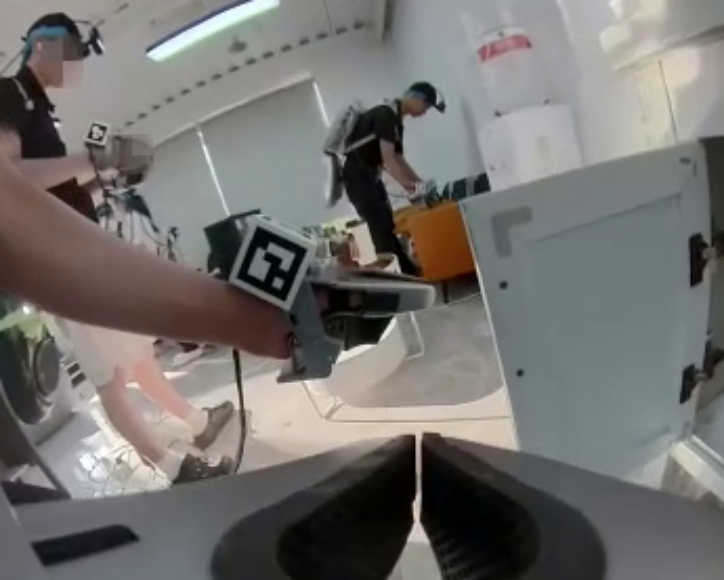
The distance from the camera to pixel (177, 152) is 409.7 cm.
Pixel (401, 280) lies at roughly 31.9 cm from the camera.
Depth comparison of pixel (699, 219) and pixel (292, 93): the farther is pixel (292, 93).
The depth of pixel (299, 312) is 28.4 cm.
